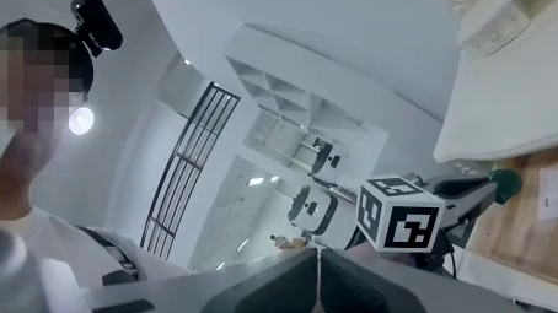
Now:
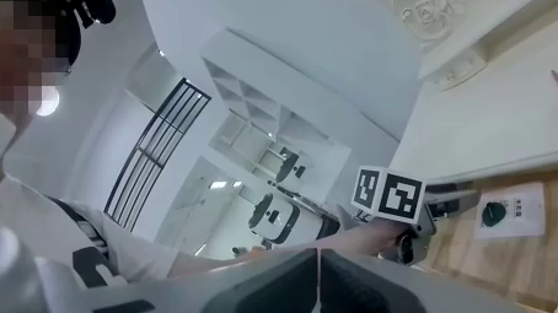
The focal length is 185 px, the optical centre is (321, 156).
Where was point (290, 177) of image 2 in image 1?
[326, 168]
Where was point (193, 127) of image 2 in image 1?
[226, 127]
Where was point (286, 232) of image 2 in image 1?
[326, 223]
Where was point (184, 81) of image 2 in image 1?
[213, 85]
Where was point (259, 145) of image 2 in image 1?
[292, 139]
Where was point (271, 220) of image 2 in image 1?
[309, 212]
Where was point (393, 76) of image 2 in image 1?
[427, 48]
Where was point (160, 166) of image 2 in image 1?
[198, 168]
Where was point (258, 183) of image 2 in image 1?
[295, 176]
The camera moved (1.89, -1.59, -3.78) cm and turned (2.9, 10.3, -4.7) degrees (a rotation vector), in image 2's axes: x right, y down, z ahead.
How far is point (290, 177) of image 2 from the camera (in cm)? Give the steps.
Same point in image 1: (326, 168)
Lens distortion: small
Without the rotation = (326, 168) rotated by (-2.9, -10.3, 4.7) degrees = (291, 177)
Shift in x = 291 - 290 = 1 px, too small to triangulate
Estimated depth ≈ 239.7 cm
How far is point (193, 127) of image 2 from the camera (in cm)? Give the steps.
Same point in image 1: (226, 127)
Lens distortion: too large to triangulate
Estimated depth ≈ 283.6 cm
